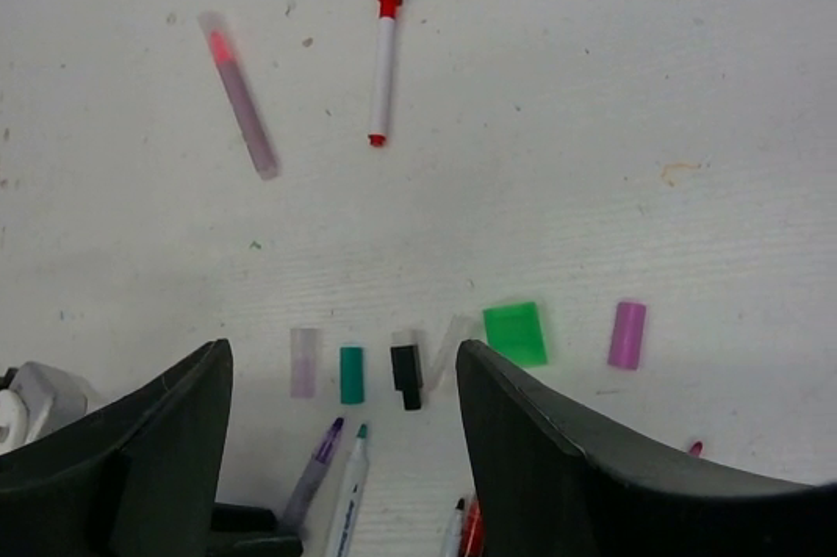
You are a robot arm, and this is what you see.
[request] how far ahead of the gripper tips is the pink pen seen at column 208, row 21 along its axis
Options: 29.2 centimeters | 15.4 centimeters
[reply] 29.2 centimeters
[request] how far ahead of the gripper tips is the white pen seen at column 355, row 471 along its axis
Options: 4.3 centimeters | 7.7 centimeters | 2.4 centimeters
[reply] 4.3 centimeters
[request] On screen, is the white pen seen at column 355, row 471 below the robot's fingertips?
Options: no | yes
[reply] yes
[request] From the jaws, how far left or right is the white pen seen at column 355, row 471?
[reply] Right 0.5 centimeters
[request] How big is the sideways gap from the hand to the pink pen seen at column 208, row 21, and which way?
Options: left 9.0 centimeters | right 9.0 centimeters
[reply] left 9.0 centimeters
